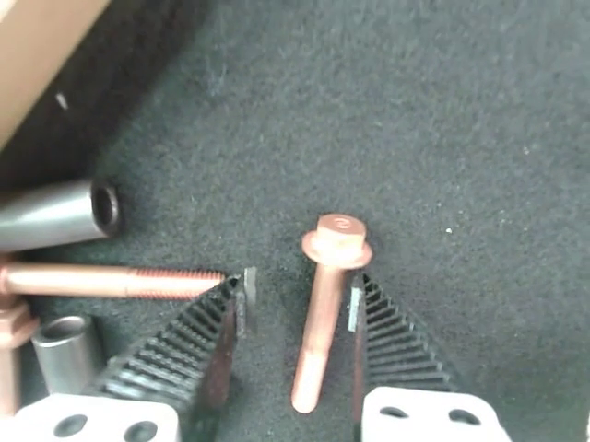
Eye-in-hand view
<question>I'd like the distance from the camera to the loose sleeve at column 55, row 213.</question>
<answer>Looks like 11.8 centimeters.</answer>
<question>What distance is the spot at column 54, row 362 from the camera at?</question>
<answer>Approximately 13.6 centimeters.</answer>
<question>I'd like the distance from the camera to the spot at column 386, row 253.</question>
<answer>The spot at column 386, row 253 sits about 13.6 centimeters away.</answer>
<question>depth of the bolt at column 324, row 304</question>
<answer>Depth: 13.4 centimeters.</answer>
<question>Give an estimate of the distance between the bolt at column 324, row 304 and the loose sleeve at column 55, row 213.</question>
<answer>They're about 8.4 centimeters apart.</answer>
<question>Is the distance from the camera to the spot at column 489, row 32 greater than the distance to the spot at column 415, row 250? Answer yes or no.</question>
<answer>no</answer>
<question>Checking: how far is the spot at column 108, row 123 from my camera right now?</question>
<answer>About 12.1 centimeters from the camera.</answer>
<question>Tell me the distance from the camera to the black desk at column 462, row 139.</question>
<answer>Roughly 12.2 centimeters.</answer>
